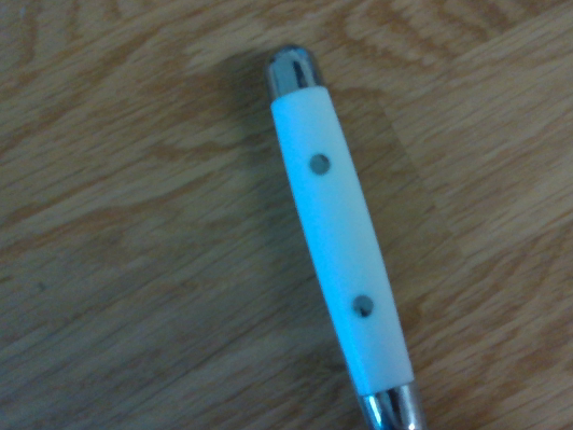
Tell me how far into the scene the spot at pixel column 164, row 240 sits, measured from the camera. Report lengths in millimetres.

Estimated at 162 mm.

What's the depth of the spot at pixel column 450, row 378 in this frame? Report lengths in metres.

Roughly 0.155 m from the viewpoint.

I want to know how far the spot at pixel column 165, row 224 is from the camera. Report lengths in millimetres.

I'd say 163 mm.

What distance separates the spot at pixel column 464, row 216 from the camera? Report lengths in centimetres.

Around 16.1 cm.

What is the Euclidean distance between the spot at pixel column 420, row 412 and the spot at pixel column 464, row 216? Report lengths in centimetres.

I get 4.9 cm.

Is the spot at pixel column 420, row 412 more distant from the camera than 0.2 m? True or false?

false

